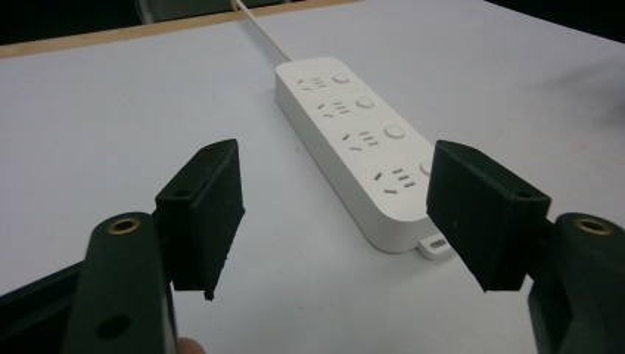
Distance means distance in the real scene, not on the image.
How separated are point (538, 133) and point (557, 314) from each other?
0.286 meters

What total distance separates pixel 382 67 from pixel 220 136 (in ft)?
0.711

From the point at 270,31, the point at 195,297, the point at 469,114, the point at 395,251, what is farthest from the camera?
the point at 270,31

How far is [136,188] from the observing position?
0.226 m

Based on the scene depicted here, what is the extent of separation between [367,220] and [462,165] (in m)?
0.108

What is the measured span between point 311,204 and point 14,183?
0.695 ft

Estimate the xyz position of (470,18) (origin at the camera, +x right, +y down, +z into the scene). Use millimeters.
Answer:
(259, -260, 520)

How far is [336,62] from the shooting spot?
0.312m

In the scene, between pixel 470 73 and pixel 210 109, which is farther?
pixel 470 73

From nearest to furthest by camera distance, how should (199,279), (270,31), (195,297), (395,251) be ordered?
(199,279), (195,297), (395,251), (270,31)

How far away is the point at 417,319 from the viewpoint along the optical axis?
0.167m

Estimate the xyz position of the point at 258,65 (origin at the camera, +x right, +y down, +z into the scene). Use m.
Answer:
(-0.062, -0.129, 0.368)

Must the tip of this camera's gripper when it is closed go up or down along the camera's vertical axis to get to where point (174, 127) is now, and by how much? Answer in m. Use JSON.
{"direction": "up", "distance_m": 0.045}

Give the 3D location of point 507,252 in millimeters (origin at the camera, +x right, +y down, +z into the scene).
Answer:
(48, 19, 78)

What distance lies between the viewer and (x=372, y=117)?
0.247 meters

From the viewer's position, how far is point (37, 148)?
0.832 feet

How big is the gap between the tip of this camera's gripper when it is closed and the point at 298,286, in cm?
9.1

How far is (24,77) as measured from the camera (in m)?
0.331

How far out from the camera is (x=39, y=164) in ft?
0.788

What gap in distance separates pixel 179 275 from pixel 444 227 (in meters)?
0.079

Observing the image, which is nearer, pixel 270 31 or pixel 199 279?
pixel 199 279

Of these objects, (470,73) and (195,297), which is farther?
(470,73)

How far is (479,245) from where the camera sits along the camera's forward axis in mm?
85

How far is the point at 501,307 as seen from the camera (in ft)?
0.566

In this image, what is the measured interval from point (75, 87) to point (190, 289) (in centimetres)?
33.8

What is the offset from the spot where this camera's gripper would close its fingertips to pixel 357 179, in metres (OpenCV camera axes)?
(0.018, -0.001, 0.086)

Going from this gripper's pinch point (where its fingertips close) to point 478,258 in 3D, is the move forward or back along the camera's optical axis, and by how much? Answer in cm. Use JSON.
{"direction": "back", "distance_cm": 2.5}
